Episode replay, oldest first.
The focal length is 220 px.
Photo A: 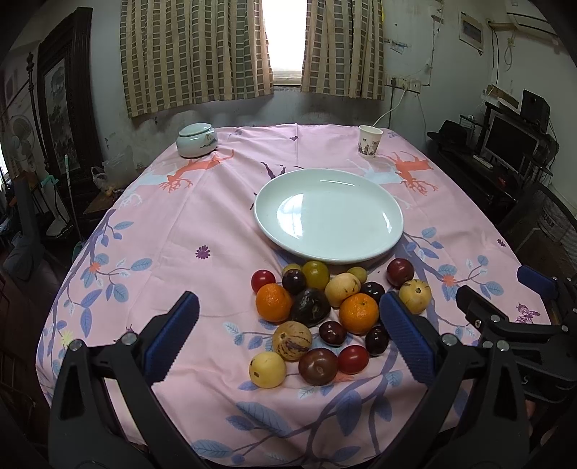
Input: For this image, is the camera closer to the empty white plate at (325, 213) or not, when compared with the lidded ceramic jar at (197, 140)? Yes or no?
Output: Yes.
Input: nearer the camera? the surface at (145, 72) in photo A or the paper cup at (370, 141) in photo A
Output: The paper cup at (370, 141) in photo A.
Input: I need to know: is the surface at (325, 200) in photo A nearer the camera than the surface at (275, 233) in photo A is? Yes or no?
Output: No.
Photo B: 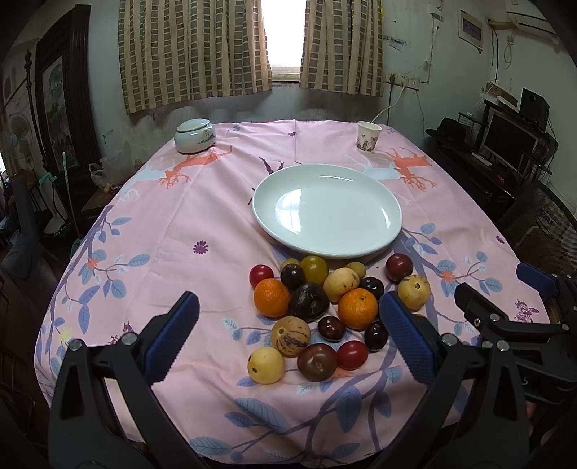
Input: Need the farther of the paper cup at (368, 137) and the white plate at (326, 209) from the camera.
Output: The paper cup.
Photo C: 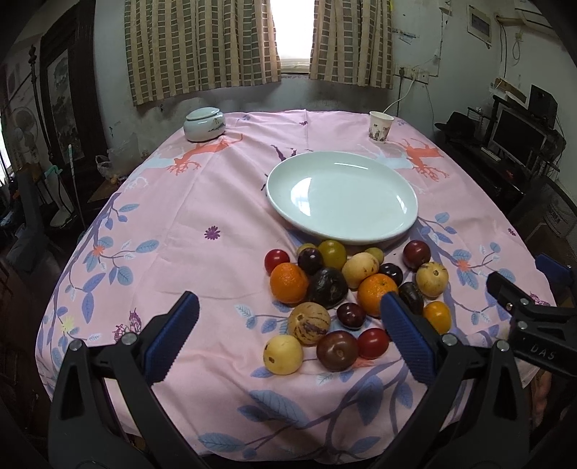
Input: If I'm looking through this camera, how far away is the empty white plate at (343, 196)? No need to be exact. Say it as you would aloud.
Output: Fifteen inches.
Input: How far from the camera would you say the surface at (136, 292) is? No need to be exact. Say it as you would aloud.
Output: Nine inches.
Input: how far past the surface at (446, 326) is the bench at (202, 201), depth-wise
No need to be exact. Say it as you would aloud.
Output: Eight inches.
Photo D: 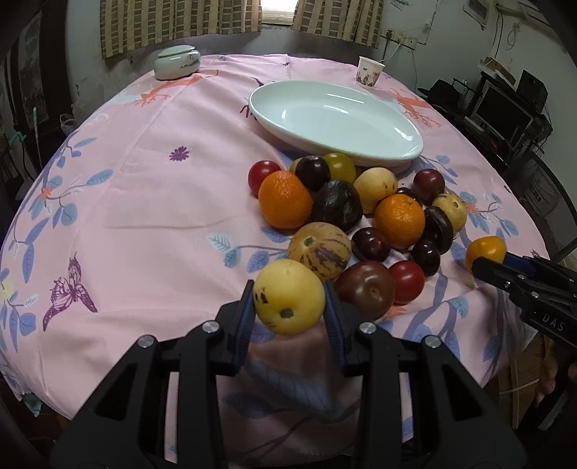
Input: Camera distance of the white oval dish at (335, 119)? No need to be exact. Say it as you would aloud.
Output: Twelve inches.
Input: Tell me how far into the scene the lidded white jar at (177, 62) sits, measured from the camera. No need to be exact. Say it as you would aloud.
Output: Sixteen inches.
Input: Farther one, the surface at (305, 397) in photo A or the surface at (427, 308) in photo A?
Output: The surface at (427, 308) in photo A.
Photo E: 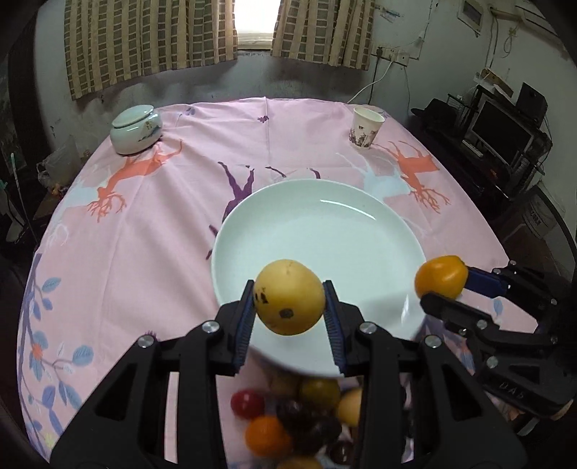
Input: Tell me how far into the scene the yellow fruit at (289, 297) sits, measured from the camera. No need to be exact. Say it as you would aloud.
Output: Four inches.
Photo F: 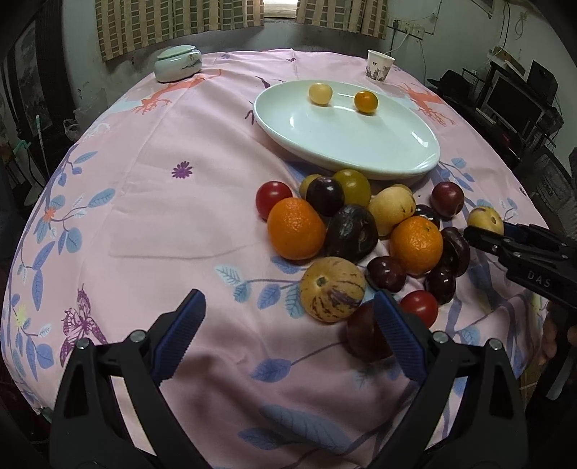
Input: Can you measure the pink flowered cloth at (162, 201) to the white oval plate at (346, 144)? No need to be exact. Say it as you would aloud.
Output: Nine inches.
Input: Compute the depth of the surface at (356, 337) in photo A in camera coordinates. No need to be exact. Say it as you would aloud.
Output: Nine inches.
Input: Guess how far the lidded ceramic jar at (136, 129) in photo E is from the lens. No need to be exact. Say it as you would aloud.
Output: Fourteen inches.
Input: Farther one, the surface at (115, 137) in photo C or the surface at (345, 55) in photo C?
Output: The surface at (115, 137) in photo C.
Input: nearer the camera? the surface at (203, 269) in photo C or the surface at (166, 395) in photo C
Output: The surface at (166, 395) in photo C.
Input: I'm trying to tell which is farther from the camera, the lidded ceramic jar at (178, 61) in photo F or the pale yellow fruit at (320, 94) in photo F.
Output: The lidded ceramic jar.
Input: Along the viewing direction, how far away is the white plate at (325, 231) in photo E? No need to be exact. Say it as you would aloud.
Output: Twelve inches.
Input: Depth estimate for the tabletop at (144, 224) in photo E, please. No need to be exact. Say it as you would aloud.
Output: Eleven inches.
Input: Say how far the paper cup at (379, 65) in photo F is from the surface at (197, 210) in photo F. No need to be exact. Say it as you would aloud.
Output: Twenty-one inches.
